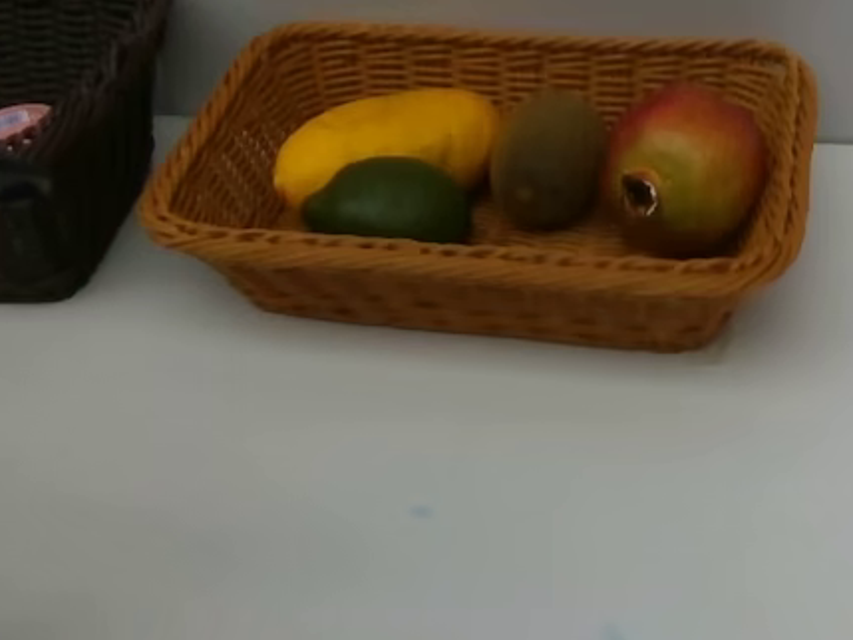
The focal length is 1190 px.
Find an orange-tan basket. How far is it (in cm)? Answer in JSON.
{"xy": [476, 301], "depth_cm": 54.6}
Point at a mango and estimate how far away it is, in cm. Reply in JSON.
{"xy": [386, 128], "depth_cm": 60.8}
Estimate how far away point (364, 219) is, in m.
0.56
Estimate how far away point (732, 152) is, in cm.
55.3
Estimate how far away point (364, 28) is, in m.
0.65
